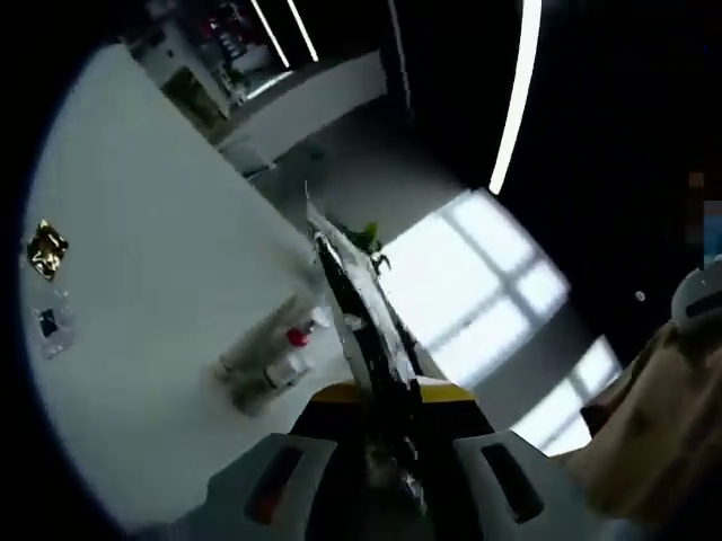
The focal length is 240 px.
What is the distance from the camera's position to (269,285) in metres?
0.601

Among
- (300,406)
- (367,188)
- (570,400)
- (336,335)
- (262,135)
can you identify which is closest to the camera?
(300,406)

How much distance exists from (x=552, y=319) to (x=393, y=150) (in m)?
2.840

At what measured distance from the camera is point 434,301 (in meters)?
2.320

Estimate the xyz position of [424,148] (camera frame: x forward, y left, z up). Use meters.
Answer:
(2.878, -0.544, 1.752)

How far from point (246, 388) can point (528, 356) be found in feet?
7.959

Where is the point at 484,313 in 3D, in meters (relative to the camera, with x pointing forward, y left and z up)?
(2.210, -0.990, -0.362)

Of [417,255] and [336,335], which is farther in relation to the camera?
[417,255]

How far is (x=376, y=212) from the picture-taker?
2637 millimetres

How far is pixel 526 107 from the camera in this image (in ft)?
4.095

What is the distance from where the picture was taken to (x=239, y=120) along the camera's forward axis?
1786mm

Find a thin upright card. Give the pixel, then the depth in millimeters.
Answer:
[359, 310], 82 millimeters

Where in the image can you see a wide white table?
[147,293]

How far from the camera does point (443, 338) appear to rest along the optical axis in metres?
2.198

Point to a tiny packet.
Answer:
(50, 325)

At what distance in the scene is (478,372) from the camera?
203.3 centimetres

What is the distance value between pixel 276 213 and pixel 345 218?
4.920 feet

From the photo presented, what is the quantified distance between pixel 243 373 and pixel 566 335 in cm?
274.7

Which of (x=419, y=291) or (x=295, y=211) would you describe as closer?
(x=419, y=291)

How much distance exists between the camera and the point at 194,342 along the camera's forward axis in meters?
0.242
